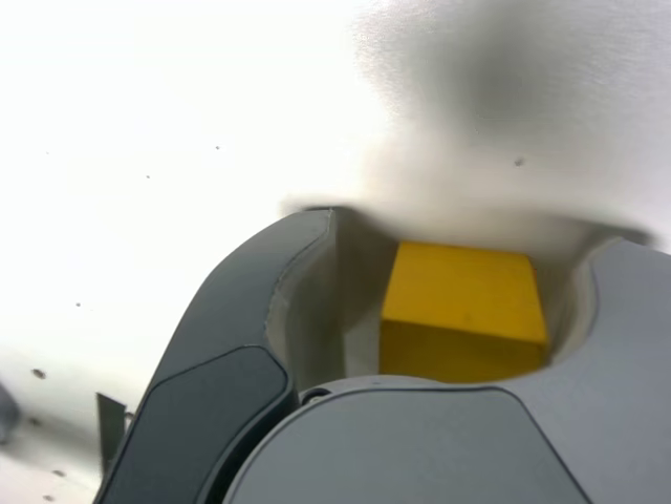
Q1. By what amount is point x=431, y=254 deeper than the yellow cube at x=461, y=309?
(A) 0.010 m
(B) 0.004 m
(C) 0.021 m
A1. C

Q2. Depth-wise, point x=431, y=359 or point x=122, y=380: which comes first?
(A) point x=122, y=380
(B) point x=431, y=359
A2. B

Q3. how far past point x=550, y=61 is point x=247, y=160, depth-wise
(A) 0.018 m
(B) 0.037 m
A3. B

Q4. Is the separation between point x=652, y=162 and the camera under 0.056 m?
(A) No
(B) Yes
A4. A

